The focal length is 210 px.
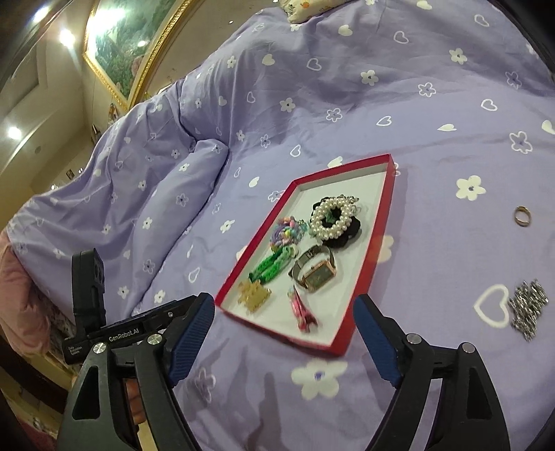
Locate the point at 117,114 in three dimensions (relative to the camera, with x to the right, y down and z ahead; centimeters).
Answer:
(-147.4, -111.2, 123.9)

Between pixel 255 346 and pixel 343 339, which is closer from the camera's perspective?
pixel 343 339

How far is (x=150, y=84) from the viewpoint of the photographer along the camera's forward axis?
935mm

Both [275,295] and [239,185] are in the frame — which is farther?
[239,185]

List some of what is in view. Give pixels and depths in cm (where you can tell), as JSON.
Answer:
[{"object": "green braided band", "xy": [273, 265]}, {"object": "beaded bracelet", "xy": [287, 230]}, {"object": "red-rimmed shallow box", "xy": [377, 243], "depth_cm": 20.9}, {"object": "watch", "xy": [316, 272], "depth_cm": 22.6}, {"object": "ring", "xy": [522, 215]}, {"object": "pearl scrunchie", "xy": [331, 216], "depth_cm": 27.4}]

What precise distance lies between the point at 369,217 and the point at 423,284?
4.89 inches

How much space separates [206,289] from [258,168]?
389 mm

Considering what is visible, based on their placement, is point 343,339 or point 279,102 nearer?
point 343,339

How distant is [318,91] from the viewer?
446mm

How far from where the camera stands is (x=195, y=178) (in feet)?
2.267

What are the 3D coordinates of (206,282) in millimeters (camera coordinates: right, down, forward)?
(-145, 86, 386)

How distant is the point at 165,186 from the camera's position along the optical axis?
672 mm

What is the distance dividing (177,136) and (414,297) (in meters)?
1.033

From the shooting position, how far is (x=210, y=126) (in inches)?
28.97

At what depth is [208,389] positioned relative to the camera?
0.595 ft

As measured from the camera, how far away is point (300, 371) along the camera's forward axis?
148 mm

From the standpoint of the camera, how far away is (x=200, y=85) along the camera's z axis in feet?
2.023

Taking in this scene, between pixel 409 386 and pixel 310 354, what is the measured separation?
135 mm
